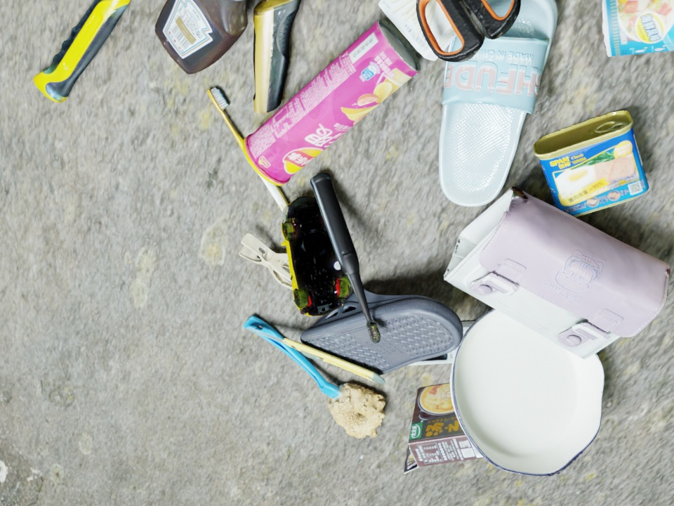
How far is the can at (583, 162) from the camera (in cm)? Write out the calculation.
Opposite edges: (545, 179), (638, 148)
Physical span across the line of sight ≈ 10.5 cm
Apparent span = √((638 − 545)² + (179 − 148)²) = 98 px
Focal length ≈ 640 px
Depth = focal length × physical span / apparent span = 640 × 10.5 / 98 = 68.6 cm
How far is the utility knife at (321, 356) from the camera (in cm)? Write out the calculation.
Opposite edges: (270, 337), (384, 382)
Physical span across the line of sight ≈ 16.4 cm
Apparent span = √((384 − 270)² + (382 − 337)²) = 123 px
Depth = focal length × physical span / apparent span = 640 × 16.4 / 123 = 85.3 cm
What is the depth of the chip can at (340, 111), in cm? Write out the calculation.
Opposite edges: (254, 169), (403, 42)
Physical span across the line of sight ≈ 21.7 cm
Apparent span = √((403 − 254)² + (169 − 42)²) = 196 px
Depth = focal length × physical span / apparent span = 640 × 21.7 / 196 = 70.9 cm
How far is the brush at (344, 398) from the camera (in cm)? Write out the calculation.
Opposite edges: (254, 314), (373, 437)
Physical span across the line of sight ≈ 24.5 cm
Apparent span = √((373 − 254)² + (437 − 314)²) = 171 px
Depth = focal length × physical span / apparent span = 640 × 24.5 / 171 = 91.7 cm
